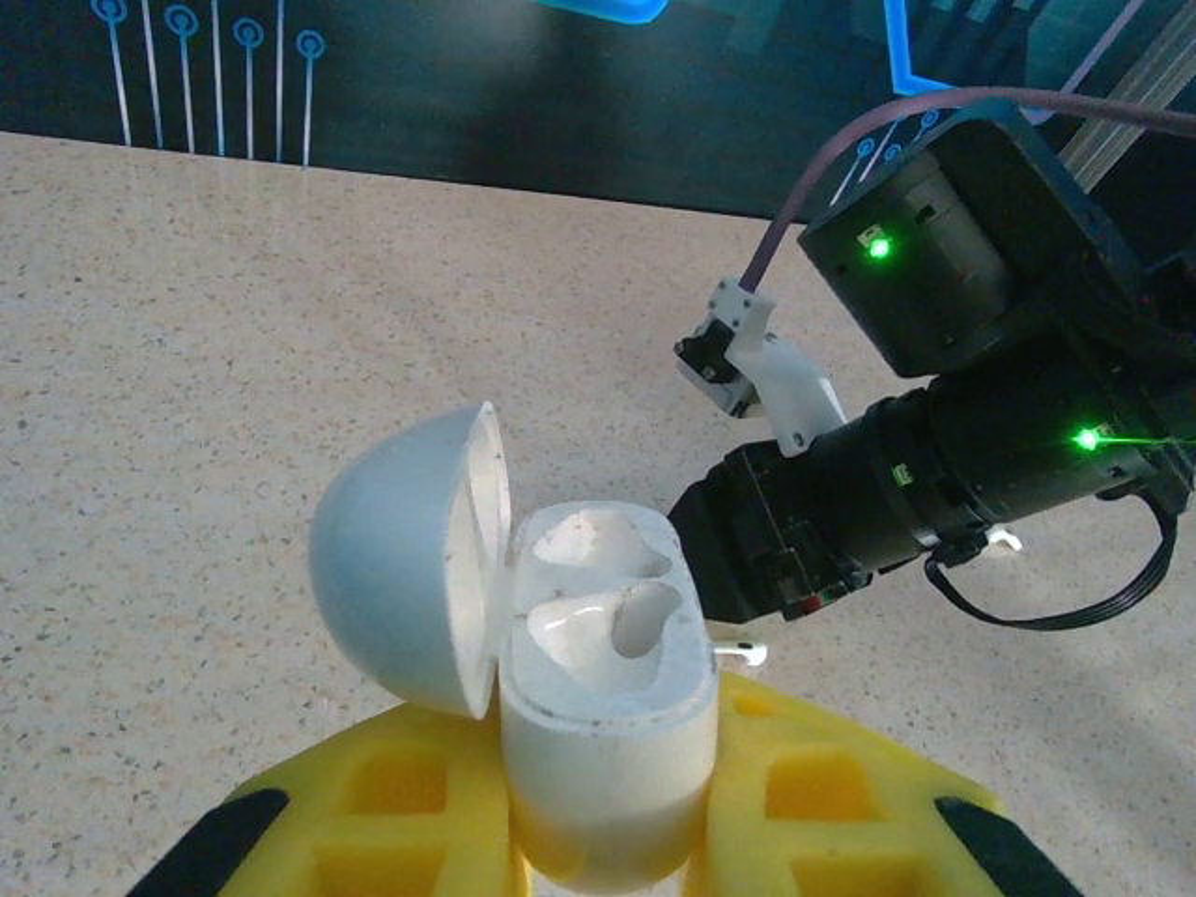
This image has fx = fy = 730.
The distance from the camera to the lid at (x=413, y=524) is 6.2 centimeters.
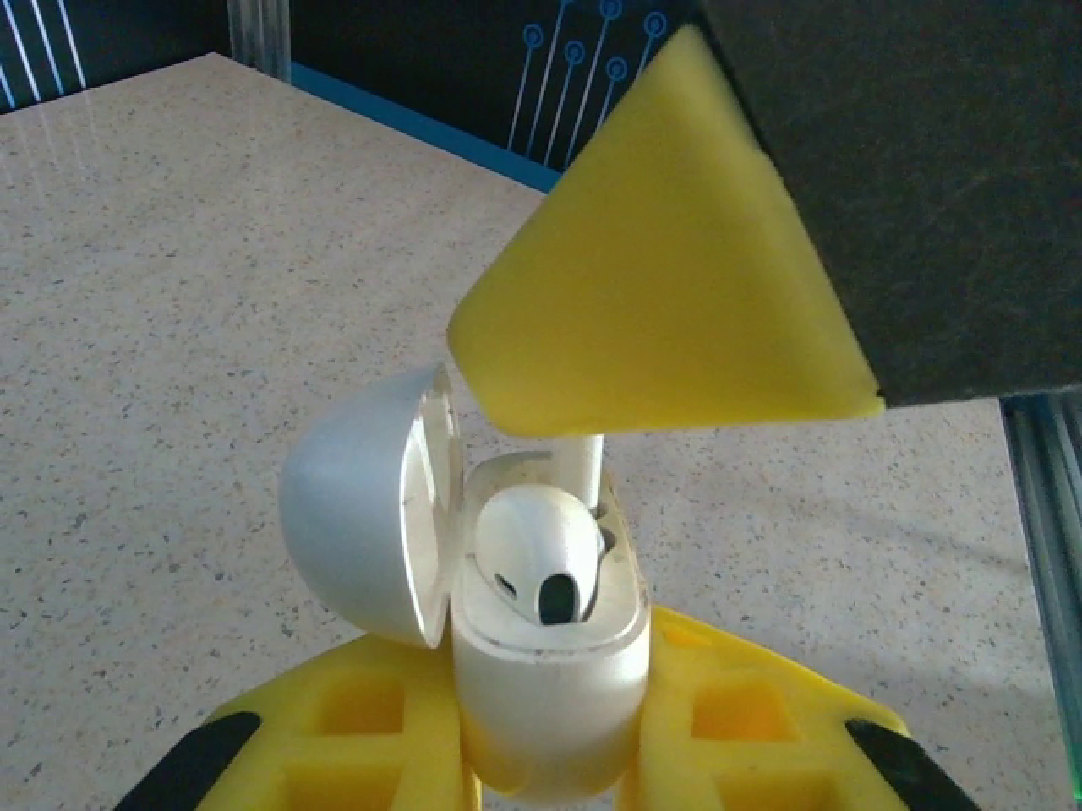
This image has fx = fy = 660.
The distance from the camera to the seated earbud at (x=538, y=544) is 6.3 centimeters.
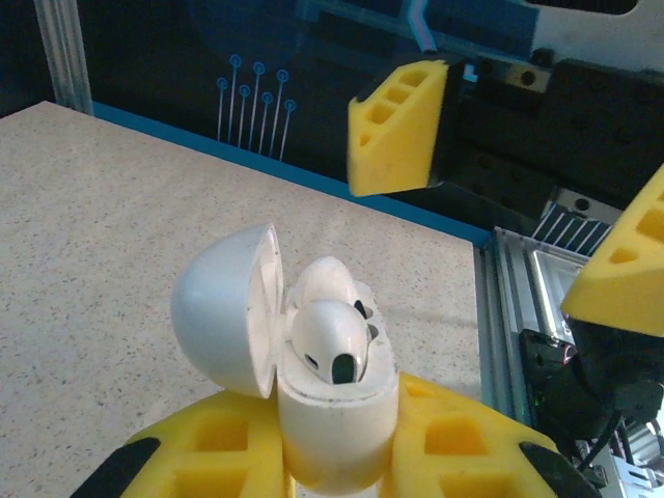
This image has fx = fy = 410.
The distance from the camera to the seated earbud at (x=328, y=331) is 6.3 centimeters.
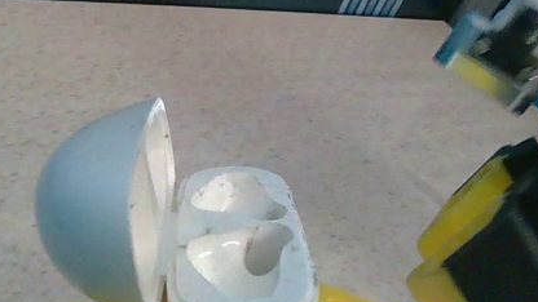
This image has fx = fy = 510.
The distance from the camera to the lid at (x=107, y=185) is 6.2 centimeters.
